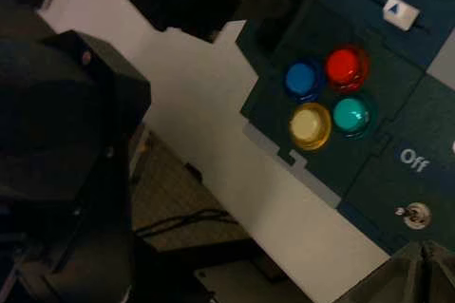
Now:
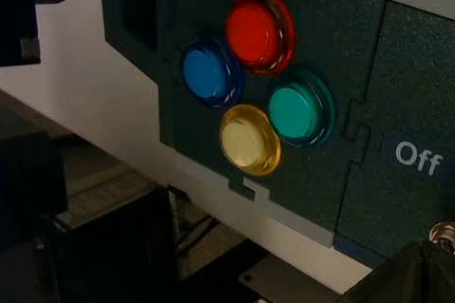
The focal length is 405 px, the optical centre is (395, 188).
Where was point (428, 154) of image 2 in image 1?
[421, 159]
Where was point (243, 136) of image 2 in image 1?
[309, 120]
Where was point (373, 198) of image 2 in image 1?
[378, 179]
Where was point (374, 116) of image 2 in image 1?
[396, 130]
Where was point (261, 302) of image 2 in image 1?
hidden
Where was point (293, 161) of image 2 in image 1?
[332, 146]
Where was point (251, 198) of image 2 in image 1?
[290, 163]
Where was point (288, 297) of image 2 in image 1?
out of view
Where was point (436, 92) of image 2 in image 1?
[436, 126]
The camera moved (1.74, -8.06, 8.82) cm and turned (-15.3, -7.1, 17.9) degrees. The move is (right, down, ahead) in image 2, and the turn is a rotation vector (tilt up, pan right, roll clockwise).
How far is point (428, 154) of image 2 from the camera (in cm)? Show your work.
In image 1: (421, 159)
Lens distortion: small
With the camera's turn undone = (421, 159) rotated by (15.3, 7.1, -17.9) degrees = (446, 30)
Disparity in y = 30 - 154 = -124 px
Pixels from centre = 30 - 188 = -158 px
Depth = (focal length × move down - pixels from centre × move ahead) / disparity = (405 × (-8.06) - (-158) × 8.82) / (-124) = (-3264.3 - (-1393.56)) / (-124) = -1870.74 / (-124) = 15.1 cm
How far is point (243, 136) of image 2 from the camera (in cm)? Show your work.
In image 1: (309, 120)
Lens distortion: small
With the camera's turn undone = (309, 120) rotated by (15.3, 7.1, -17.9) degrees = (320, 30)
Disparity in y = 30 - 136 = -106 px
Pixels from centre = 30 - 188 = -158 px
Depth = (focal length × move down - pixels from centre × move ahead) / disparity = (405 × (-8.06) - (-158) × 8.82) / (-106) = (-3264.3 - (-1393.56)) / (-106) = -1870.74 / (-106) = 17.6 cm
